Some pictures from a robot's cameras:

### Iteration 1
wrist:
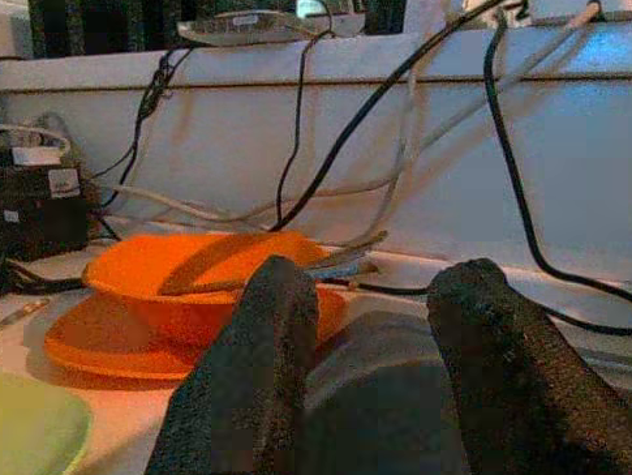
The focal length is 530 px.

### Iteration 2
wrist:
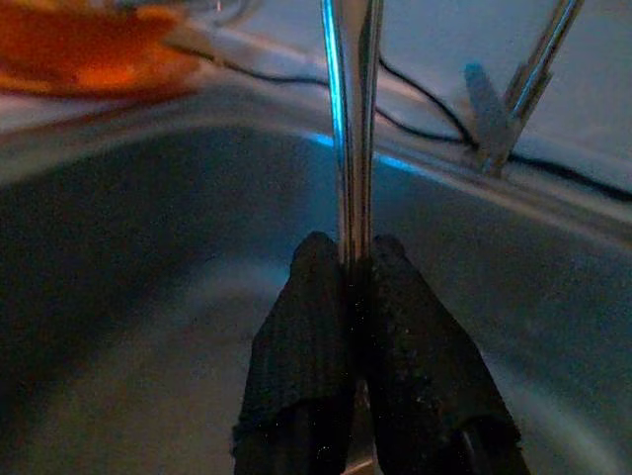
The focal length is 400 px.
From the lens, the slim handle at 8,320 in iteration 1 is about 44.0 cm away.
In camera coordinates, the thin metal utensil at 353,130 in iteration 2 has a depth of 7.5 cm.
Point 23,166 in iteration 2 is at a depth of 20.0 cm.
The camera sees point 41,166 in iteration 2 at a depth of 20.7 cm.
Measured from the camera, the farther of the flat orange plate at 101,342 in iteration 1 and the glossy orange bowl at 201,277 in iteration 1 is the glossy orange bowl.
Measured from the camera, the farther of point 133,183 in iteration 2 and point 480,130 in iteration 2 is point 480,130 in iteration 2.
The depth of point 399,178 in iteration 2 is 33.0 cm.
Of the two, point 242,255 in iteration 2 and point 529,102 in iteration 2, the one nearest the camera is point 529,102 in iteration 2.
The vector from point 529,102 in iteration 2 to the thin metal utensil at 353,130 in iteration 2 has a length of 29.6 cm.
